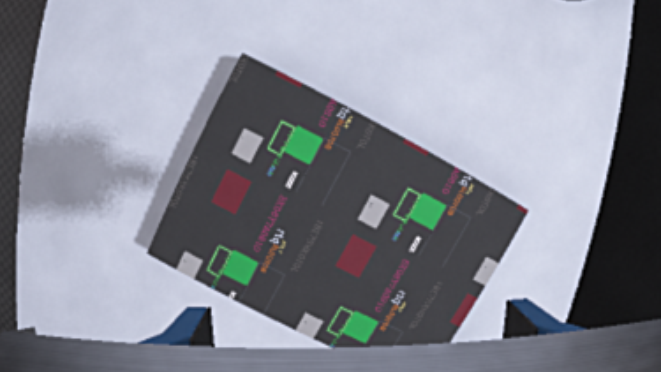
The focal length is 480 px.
What distance is the book seen at (330, 219) from the camera at? Use millimetres.
=> 341 mm
The surface at (203, 97) is how far from the camera? Use millimetres.
=> 359 mm
Distance of the surface at (170, 242) from the lens? Use millimetres.
=> 341 mm
How far from the camera would you say the surface at (80, 215) is? Use millimetres.
=> 369 mm
Give me the depth of the surface at (194, 2). Use millimetres.
=> 348 mm
In this picture, how far from the camera is the surface at (466, 201)? Use millimetres.
=> 342 mm
Work out how far the surface at (363, 43) is from the camera's viewpoint. Use millimetres.
=> 356 mm
